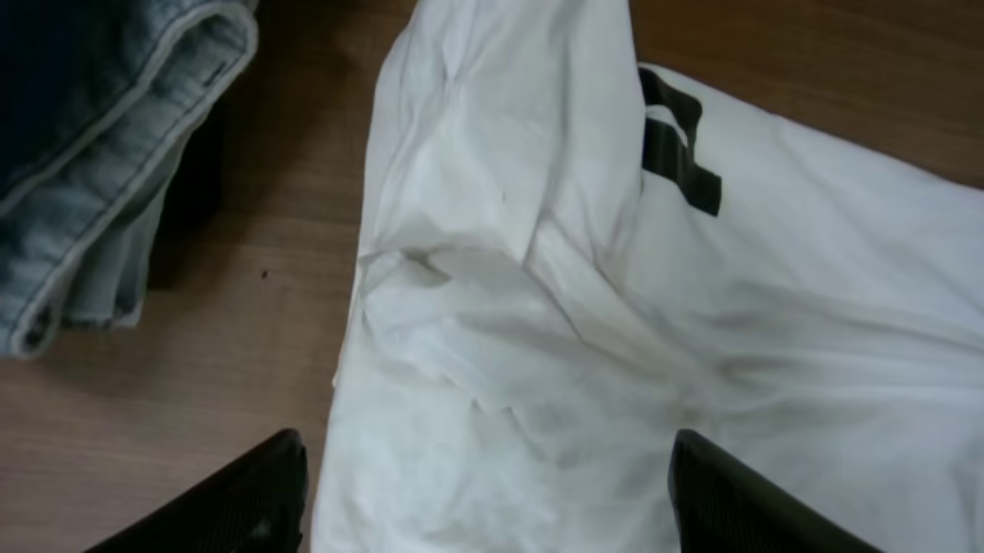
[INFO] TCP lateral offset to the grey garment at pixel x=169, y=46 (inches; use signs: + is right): -3.7
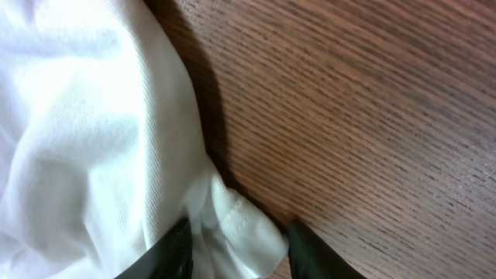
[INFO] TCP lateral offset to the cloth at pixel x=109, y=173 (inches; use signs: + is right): -2.1
